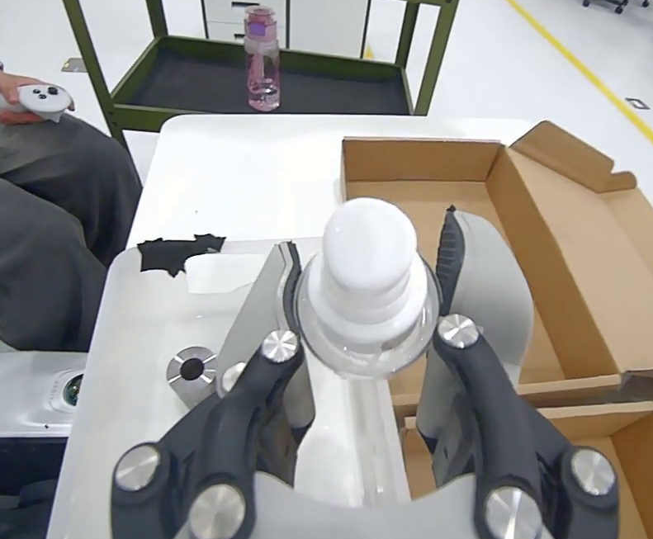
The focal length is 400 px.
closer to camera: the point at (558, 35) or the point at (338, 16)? The point at (338, 16) is the nearer one.
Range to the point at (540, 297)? Looks like 0.4m.
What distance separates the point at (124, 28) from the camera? The depth is 2.1m.
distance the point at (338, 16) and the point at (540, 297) About 1.9m, straight-line.
